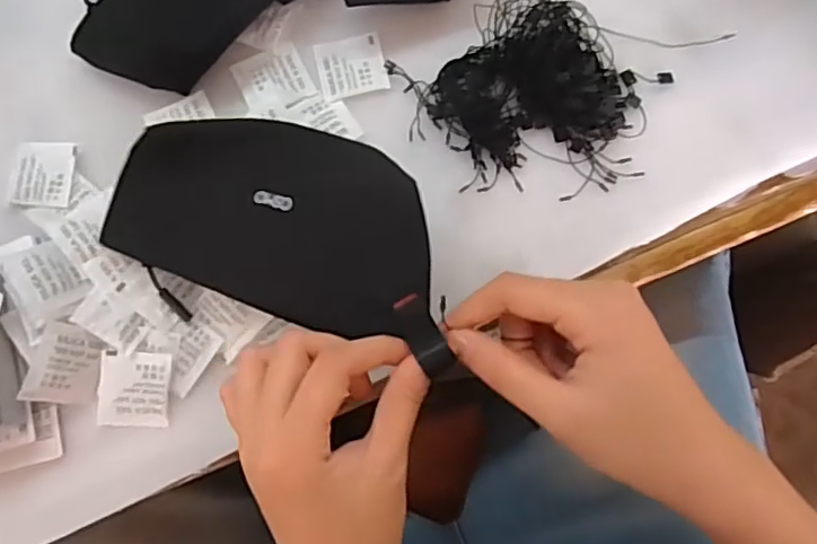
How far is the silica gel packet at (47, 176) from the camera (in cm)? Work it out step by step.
Endpoints: (11, 174), (74, 174)
Physical size ~ 3.8 cm
Size in the image = 74 - 11 = 63 px
Focal length ~ 660 px
Depth = focal length * physical size / size in the image = 660 * 3.8 / 63 = 39.8 cm
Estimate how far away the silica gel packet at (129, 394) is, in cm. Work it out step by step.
Endpoints: (97, 389), (170, 389)
Physical size ~ 4.1 cm
Size in the image = 170 - 97 = 73 px
Depth = focal length * physical size / size in the image = 660 * 4.1 / 73 = 37.1 cm
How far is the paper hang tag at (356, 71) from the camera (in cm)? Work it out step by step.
Endpoints: (317, 75), (385, 60)
Physical size ~ 4.4 cm
Size in the image = sqrt((385 - 317)**2 + (75 - 60)**2) = 70 px
Depth = focal length * physical size / size in the image = 660 * 4.4 / 70 = 41.5 cm
